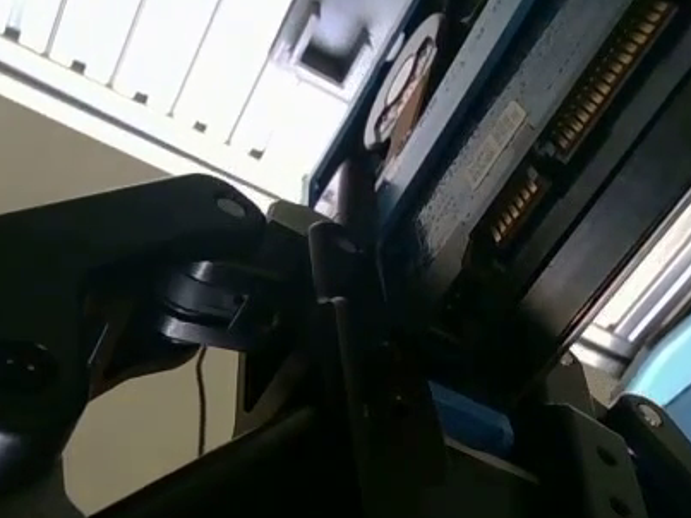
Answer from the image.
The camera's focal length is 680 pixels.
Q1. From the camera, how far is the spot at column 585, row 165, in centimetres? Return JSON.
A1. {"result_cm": 10.3}

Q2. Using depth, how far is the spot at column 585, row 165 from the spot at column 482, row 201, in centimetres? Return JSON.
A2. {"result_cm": 1.9}

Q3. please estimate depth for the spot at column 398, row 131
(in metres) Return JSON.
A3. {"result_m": 0.169}

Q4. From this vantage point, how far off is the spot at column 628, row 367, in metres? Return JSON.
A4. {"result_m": 0.557}

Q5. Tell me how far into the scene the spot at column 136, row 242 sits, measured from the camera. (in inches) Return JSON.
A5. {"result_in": 3.8}

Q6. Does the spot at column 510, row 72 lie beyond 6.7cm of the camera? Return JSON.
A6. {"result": true}

